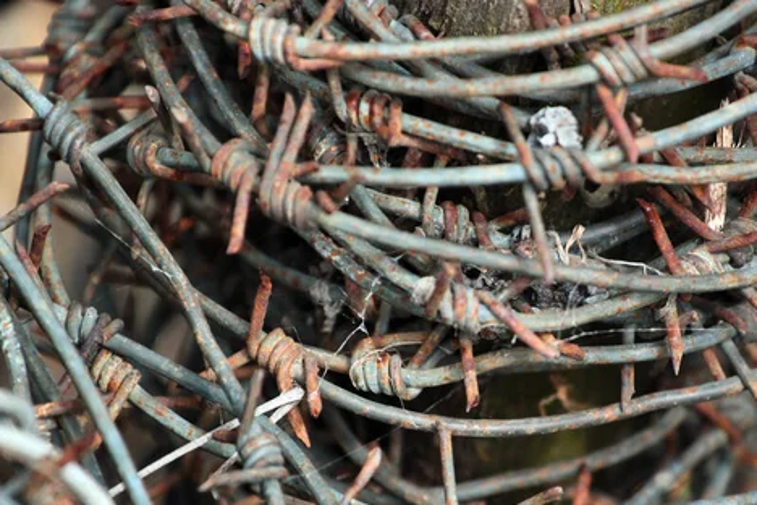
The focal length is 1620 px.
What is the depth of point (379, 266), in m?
0.23
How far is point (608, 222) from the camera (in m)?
0.24
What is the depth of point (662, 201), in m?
0.24
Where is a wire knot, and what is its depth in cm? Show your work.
Pixel: (67, 135)
Opposite edges: (55, 104), (80, 173)
Size in the image = √((80 - 55)² + (173 - 104)²) = 73 px
Actual size ≈ 1.1 cm
Distance = focal length · actual size / size in the image = 1620 · 1.1 / 73 = 24.4 cm
